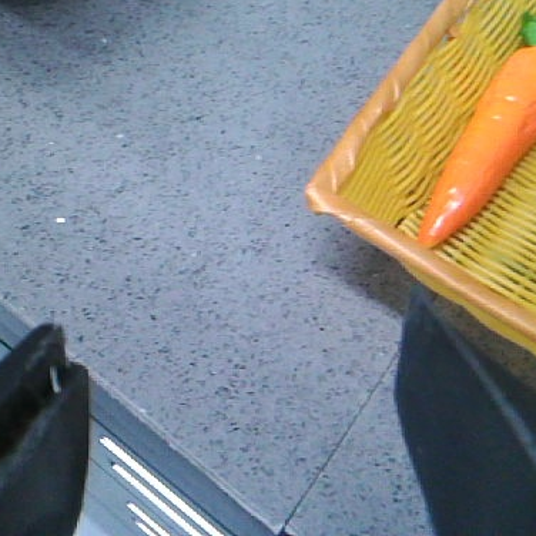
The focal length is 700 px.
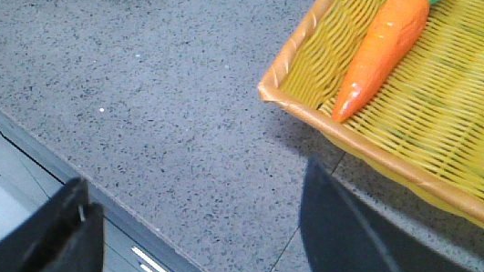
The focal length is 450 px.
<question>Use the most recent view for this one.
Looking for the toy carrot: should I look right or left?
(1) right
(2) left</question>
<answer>(1) right</answer>
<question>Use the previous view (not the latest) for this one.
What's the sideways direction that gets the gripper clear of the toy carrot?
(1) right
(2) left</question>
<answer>(2) left</answer>
